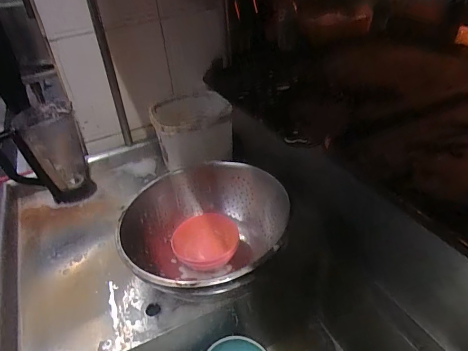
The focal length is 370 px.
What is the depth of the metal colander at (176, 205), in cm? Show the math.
Opposite edges: (117, 223), (288, 223)
Actual size: about 34.0 cm
Size in the image = 288 - 117 = 171 px
Distance from the camera = focal length * actual size / size in the image = 370 * 34.0 / 171 = 73.6 cm
